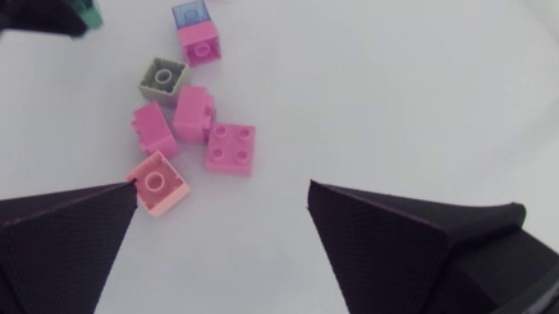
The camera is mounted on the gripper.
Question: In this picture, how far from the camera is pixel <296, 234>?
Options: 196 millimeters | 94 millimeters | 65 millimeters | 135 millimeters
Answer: 196 millimeters

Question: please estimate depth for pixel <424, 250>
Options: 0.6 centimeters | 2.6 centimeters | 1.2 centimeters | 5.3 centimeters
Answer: 5.3 centimeters

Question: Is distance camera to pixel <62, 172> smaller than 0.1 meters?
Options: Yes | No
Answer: No

